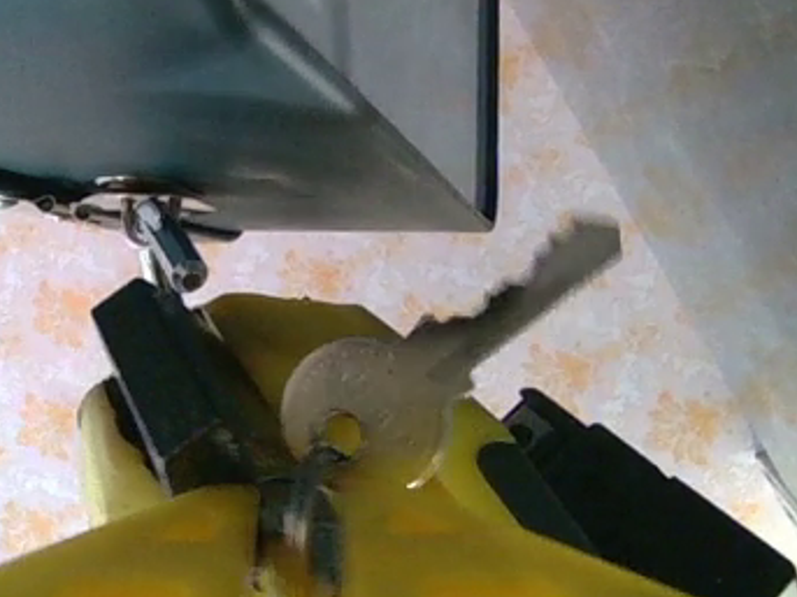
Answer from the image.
Q: Would denying that the silvery key at 379,391 is to the left of the padlock at 159,372 be a mistake?
A: No
Q: Suppose the padlock at 159,372 gets bumped leftward in the photo. Does that move it toward the centre?
A: No
